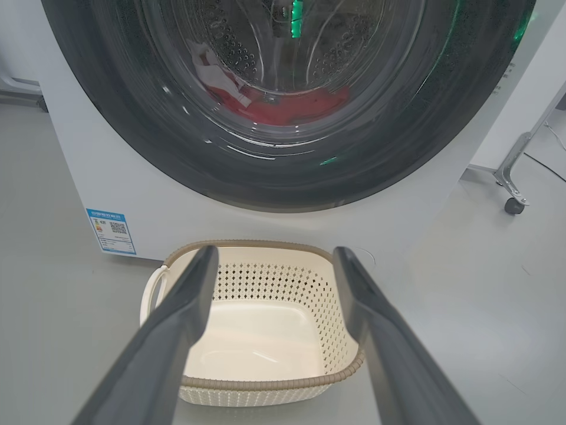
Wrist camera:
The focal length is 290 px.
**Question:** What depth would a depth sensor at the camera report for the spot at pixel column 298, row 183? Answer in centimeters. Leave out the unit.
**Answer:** 40.3

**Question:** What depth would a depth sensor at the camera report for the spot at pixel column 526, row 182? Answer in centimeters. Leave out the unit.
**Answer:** 125.0

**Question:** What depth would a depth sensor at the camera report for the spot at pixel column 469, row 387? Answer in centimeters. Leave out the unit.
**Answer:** 49.5

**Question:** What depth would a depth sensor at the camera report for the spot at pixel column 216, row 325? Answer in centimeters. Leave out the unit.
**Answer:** 50.6

